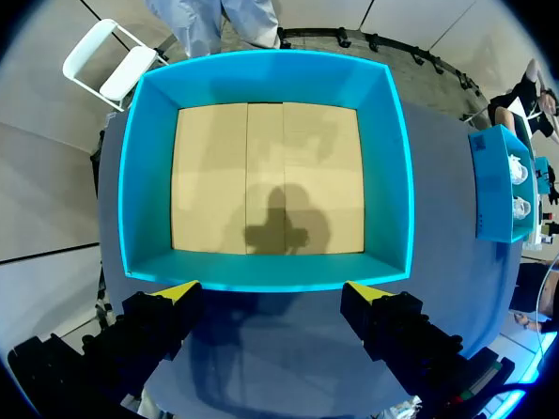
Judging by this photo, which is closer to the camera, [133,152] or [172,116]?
[133,152]

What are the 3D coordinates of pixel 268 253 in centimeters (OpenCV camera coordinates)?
(-1.9, 7.5, 33.7)

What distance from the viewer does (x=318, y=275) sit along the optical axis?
23.2 cm

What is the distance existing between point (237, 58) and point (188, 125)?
17.6 centimetres

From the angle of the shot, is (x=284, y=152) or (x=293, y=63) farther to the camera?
(x=284, y=152)

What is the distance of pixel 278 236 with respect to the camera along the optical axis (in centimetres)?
33.7

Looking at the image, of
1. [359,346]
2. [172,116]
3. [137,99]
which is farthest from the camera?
[359,346]

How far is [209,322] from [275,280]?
235 mm

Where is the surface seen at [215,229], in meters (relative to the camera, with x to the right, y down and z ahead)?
(-0.112, 0.035, 0.335)

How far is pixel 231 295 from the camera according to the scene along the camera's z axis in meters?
0.339

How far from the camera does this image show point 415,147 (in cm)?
34.8

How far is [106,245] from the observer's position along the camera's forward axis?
1.087 ft

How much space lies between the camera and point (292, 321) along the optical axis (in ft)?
1.122

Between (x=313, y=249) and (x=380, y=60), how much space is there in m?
1.738

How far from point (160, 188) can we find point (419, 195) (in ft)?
1.667

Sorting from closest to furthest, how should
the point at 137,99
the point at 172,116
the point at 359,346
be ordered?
the point at 137,99, the point at 172,116, the point at 359,346

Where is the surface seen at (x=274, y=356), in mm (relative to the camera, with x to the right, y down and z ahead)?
(-7, 316, 341)

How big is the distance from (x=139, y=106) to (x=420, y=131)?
0.551 m

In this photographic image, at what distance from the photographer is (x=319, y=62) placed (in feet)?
0.711

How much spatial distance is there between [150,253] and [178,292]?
0.766 ft

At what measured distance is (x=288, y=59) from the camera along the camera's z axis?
0.215m

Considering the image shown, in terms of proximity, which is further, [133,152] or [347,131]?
[347,131]

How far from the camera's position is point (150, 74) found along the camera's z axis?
0.200 metres
